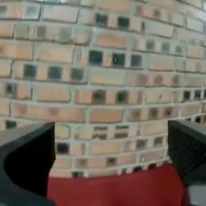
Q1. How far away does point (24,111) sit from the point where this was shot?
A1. approx. 0.380 m

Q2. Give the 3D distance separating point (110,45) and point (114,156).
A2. approx. 0.406 m

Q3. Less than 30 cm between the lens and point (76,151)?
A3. no

